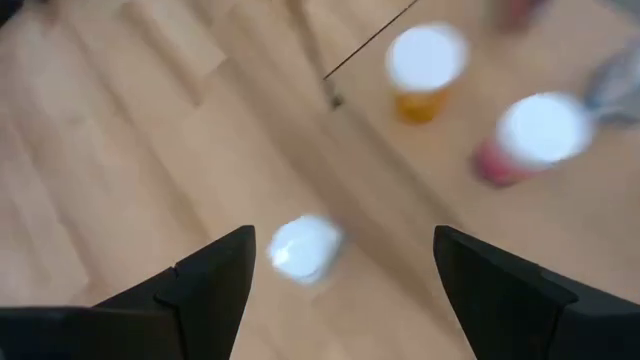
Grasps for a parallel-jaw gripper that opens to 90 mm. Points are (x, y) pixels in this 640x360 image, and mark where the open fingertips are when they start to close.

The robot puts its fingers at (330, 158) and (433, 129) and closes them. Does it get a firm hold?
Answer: No

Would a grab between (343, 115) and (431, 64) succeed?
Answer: No

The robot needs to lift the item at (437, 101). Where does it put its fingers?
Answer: [[374, 77], [471, 85]]

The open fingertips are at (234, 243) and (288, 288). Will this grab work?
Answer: No

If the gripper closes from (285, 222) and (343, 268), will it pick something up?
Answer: Yes

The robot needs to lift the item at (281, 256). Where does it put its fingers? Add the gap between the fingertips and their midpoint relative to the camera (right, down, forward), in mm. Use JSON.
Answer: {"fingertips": [[308, 292], [312, 206]], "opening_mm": 65, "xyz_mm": [-5, 51, 250]}

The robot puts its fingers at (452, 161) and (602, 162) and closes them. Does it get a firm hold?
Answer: Yes

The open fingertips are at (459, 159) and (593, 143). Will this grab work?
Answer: Yes

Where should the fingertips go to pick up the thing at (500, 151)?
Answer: [[485, 111], [562, 182]]

